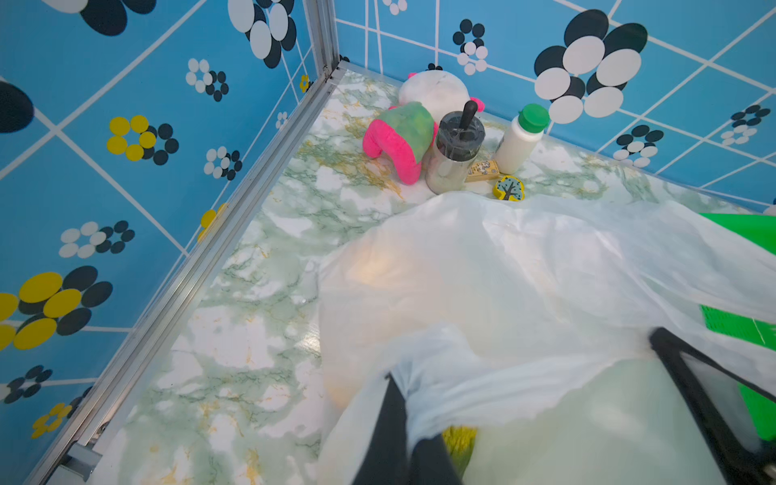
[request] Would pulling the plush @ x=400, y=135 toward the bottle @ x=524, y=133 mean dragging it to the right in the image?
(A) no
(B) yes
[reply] (B) yes
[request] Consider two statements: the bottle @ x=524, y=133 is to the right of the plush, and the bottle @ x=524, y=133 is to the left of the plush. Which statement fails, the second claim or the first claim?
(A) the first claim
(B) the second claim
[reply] (B) the second claim
